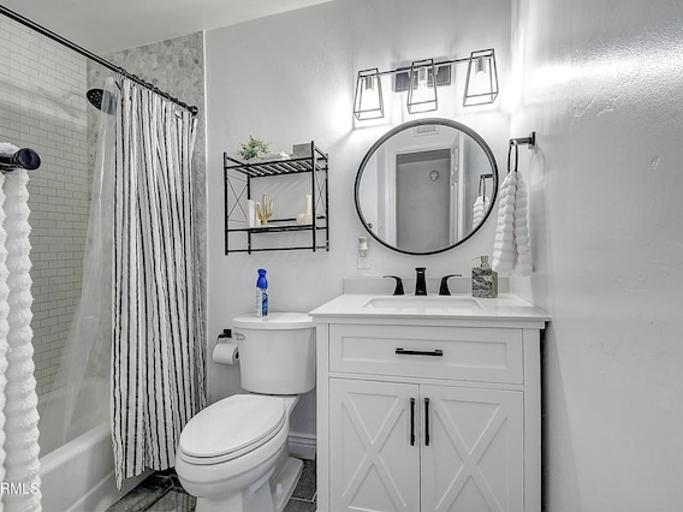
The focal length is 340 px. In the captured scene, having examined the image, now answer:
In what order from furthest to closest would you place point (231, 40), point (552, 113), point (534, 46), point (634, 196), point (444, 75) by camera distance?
point (231, 40) → point (444, 75) → point (534, 46) → point (552, 113) → point (634, 196)

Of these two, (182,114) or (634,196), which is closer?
(634,196)

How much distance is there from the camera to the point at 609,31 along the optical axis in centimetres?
69

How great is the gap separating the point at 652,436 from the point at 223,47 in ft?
8.23

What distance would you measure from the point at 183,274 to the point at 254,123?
3.20 feet

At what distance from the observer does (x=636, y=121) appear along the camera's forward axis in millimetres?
599

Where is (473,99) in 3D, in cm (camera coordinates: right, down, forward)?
(67, -79, 175)

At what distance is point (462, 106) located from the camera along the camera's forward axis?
1761mm

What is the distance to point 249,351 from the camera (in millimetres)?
1677

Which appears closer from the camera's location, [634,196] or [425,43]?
[634,196]

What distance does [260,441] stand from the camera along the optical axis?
1.22 meters

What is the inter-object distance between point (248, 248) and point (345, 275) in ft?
2.03

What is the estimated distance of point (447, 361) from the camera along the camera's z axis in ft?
3.93

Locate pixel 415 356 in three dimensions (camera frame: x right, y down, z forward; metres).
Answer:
(0.26, 0.36, 1.22)

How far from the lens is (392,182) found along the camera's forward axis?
6.02 feet

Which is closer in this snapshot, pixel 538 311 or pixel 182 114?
pixel 538 311

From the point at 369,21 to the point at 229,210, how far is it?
1326 mm

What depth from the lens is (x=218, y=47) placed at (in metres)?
2.09

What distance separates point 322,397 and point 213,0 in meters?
2.11

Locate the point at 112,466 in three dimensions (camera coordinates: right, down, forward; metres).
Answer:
(-1.05, 0.96, 1.55)

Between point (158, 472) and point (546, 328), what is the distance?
1.97m

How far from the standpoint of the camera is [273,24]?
2.00 meters

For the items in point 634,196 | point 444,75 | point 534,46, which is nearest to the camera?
point 634,196
